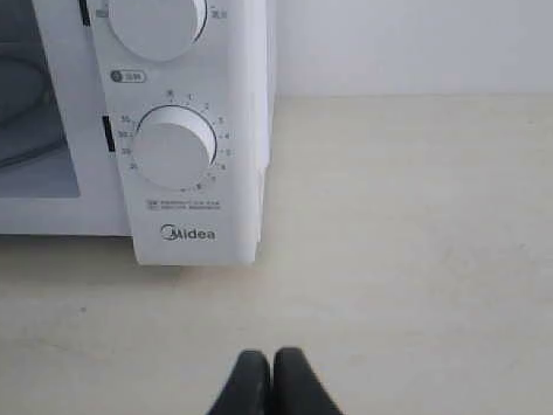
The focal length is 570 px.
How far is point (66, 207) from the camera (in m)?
0.407
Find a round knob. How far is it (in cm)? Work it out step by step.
Position in the image: (158, 15)
Endpoints: (110, 21), (205, 21)
Size in the image = 205 − 110 = 95 px
Real size ≈ 4.5 cm
Depth = focal length × real size ÷ size in the image = 570 × 4.5 ÷ 95 = 27.0 cm
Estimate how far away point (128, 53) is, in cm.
30.1
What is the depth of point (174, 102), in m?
0.316
